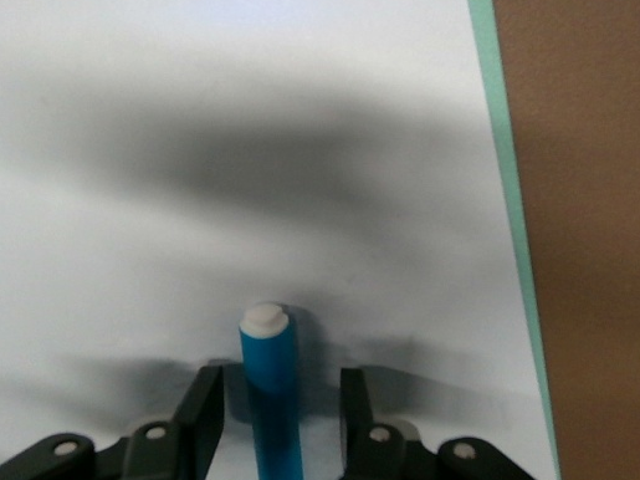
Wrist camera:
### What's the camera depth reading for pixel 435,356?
0.163m

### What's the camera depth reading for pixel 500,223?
0.151m

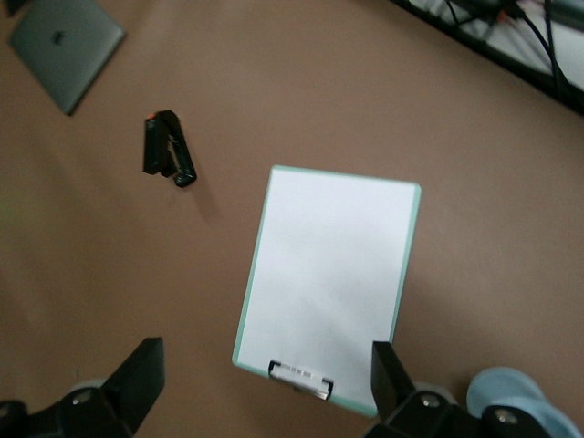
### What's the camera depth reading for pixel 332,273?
0.495m

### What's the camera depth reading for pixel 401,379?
0.117m

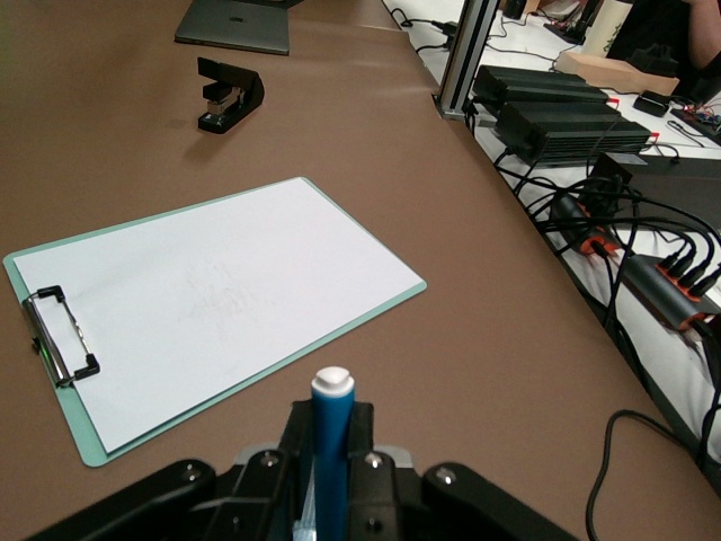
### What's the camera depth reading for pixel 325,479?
0.153m

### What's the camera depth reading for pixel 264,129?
0.619m

